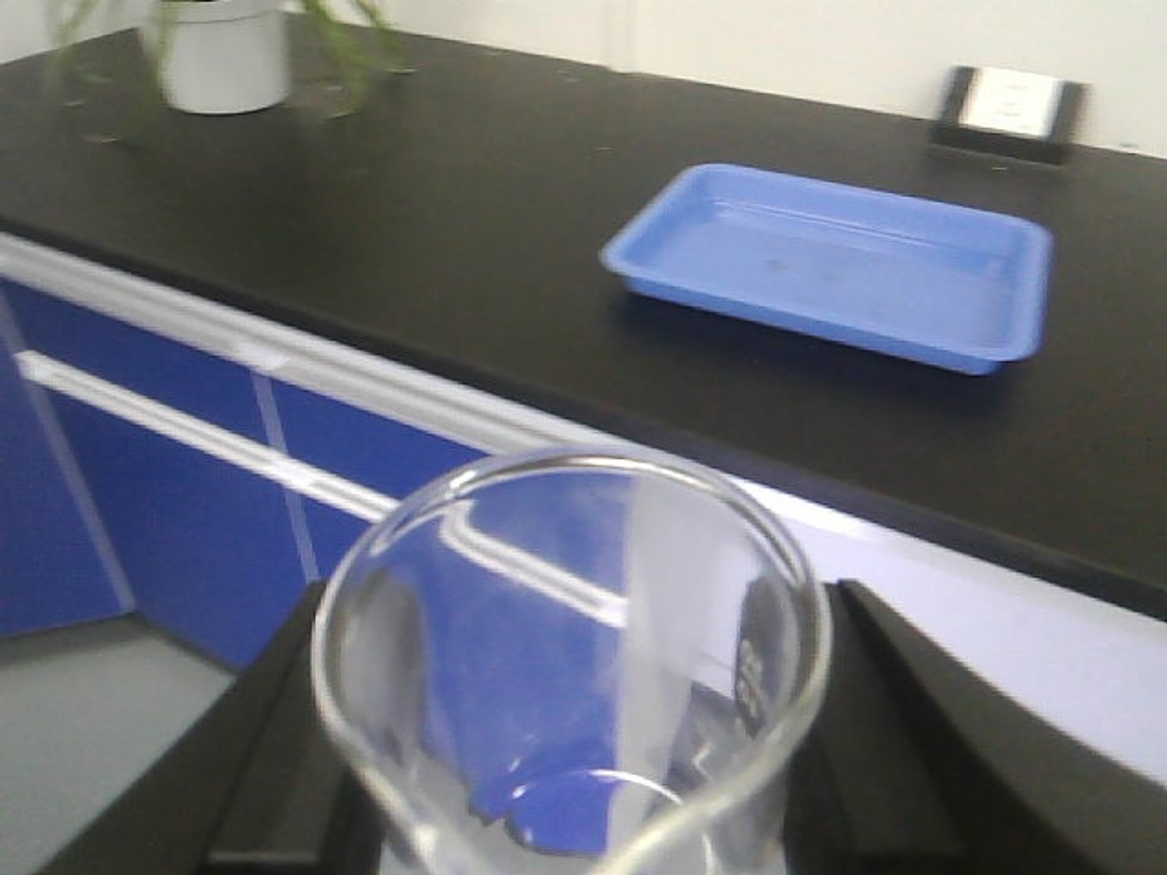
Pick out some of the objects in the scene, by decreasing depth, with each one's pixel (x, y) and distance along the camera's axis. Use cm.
1. white plant pot: [225, 57], 103.9 cm
2. blue tray: [960, 288], 76.2 cm

